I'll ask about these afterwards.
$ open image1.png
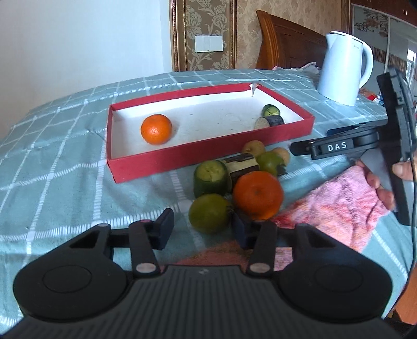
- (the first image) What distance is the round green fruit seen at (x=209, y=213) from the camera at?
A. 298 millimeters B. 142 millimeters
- B.
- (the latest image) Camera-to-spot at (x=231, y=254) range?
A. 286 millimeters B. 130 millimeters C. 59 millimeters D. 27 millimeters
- B.
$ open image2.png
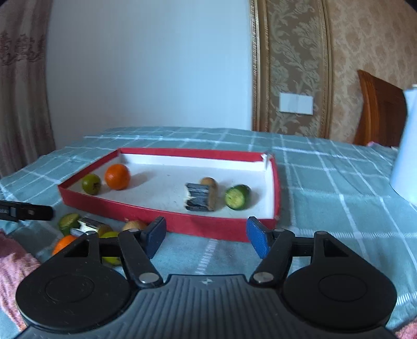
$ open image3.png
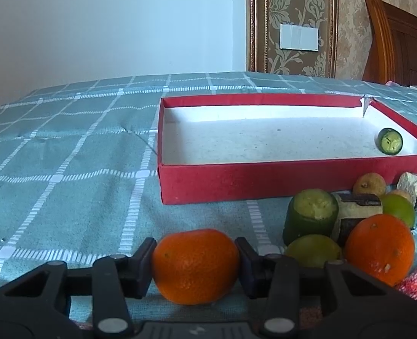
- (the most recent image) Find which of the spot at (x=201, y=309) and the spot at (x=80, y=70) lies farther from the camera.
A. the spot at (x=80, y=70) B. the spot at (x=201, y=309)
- A.
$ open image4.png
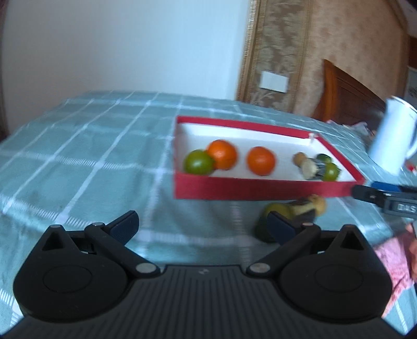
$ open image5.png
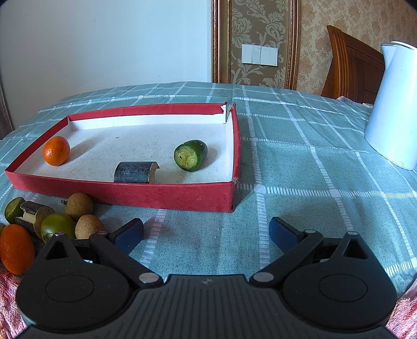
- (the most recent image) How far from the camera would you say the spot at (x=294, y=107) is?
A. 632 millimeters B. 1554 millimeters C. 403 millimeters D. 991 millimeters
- C.
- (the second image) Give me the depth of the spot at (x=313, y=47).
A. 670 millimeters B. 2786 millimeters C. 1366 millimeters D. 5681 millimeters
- A.
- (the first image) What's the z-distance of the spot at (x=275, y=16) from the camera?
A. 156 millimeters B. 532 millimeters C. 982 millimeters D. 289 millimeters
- C.
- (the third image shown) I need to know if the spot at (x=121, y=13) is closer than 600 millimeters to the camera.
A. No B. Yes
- A.
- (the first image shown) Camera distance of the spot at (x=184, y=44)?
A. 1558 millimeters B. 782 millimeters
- B.
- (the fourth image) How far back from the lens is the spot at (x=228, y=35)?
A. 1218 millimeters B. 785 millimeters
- B.
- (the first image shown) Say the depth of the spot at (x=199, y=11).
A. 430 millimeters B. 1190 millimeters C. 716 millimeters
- C.
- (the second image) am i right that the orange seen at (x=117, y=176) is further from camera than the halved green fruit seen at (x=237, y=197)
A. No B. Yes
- B.
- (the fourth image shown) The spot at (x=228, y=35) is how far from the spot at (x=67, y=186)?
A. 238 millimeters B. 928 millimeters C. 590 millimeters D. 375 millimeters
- B.
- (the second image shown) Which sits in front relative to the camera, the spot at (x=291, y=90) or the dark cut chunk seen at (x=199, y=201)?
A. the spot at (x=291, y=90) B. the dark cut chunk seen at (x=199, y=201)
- B.
